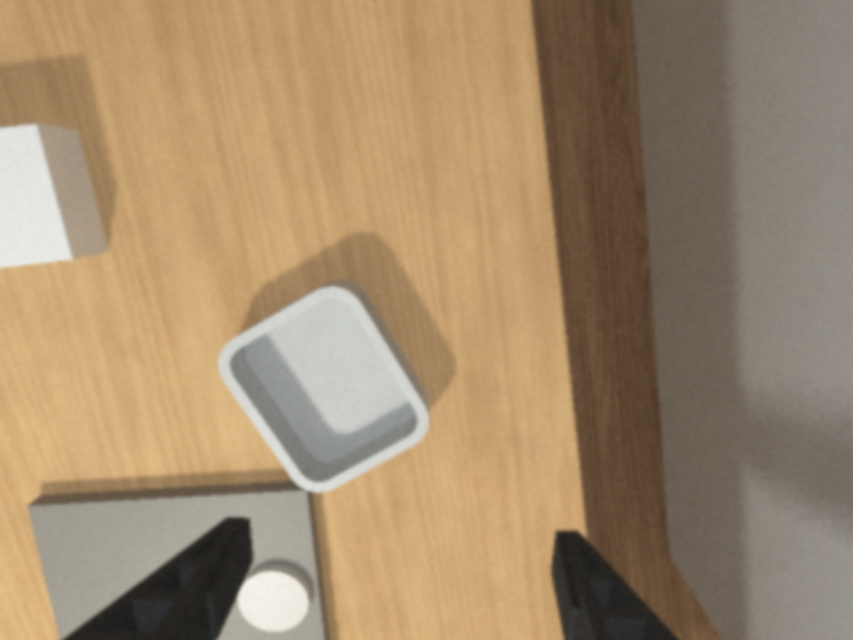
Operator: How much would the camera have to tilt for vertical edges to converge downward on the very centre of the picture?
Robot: 12 deg
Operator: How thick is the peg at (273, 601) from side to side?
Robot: 0.055 m
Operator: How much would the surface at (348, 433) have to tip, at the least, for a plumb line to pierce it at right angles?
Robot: 0 deg
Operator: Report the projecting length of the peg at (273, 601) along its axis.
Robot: 0.009 m
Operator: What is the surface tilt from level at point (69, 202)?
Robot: 90 deg
